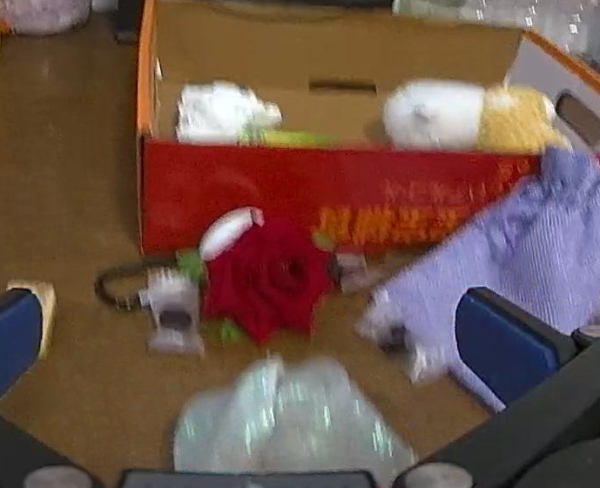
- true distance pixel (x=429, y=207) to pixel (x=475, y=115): 121 mm
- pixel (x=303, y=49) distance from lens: 506 mm
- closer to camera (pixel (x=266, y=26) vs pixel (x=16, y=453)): Pixel (x=16, y=453)
